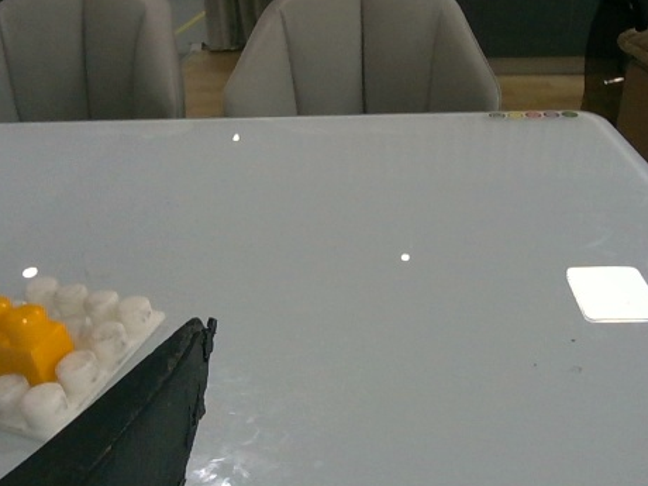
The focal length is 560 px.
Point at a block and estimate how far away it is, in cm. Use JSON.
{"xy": [17, 335], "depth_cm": 37.9}
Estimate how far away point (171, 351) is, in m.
0.088
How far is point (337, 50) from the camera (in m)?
1.024
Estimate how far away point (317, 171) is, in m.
0.734
